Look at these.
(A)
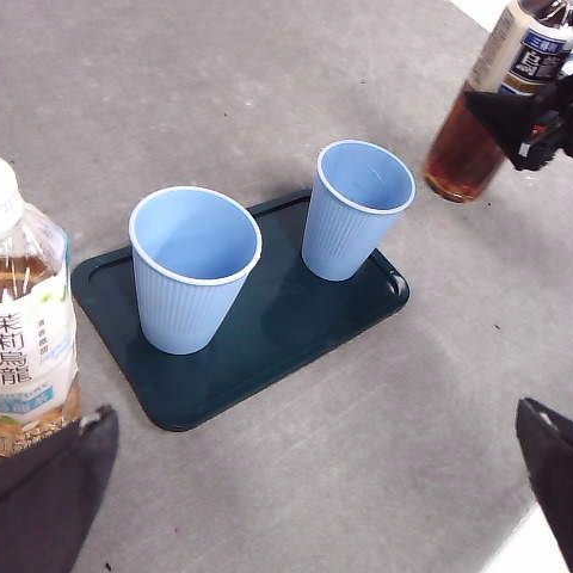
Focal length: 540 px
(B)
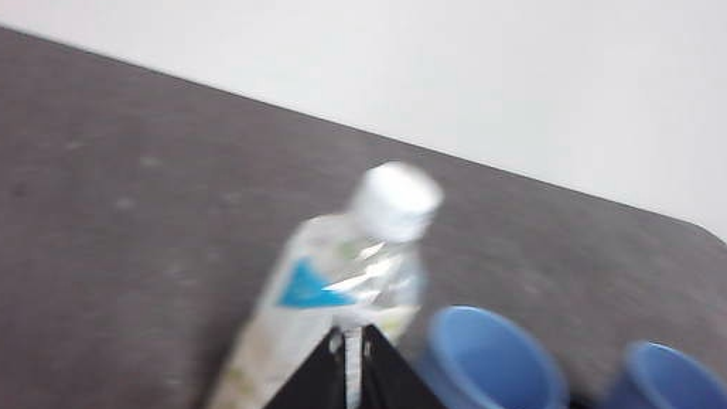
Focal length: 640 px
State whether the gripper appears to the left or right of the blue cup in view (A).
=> right
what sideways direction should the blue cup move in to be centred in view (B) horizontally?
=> left
